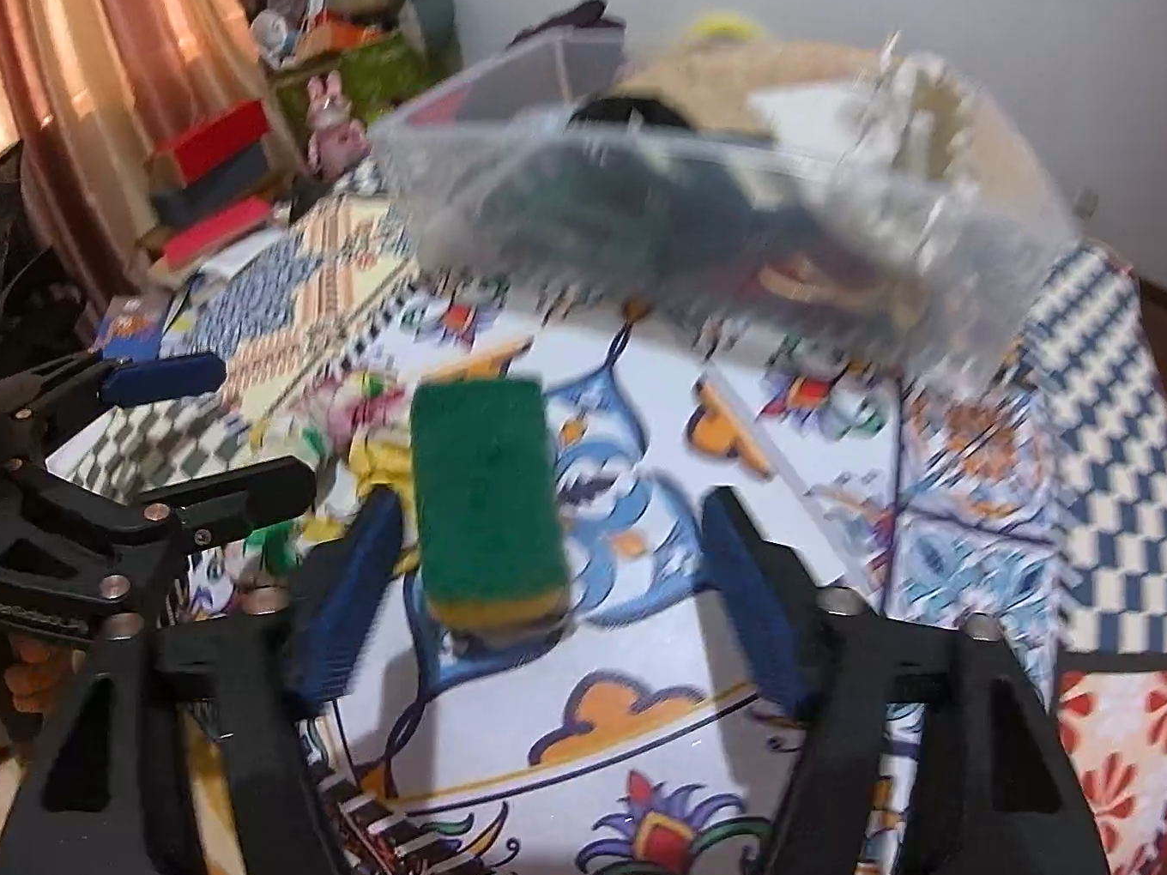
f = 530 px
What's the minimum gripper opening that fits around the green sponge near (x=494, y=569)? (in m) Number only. 0.031
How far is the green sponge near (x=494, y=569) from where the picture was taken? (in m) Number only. 0.107
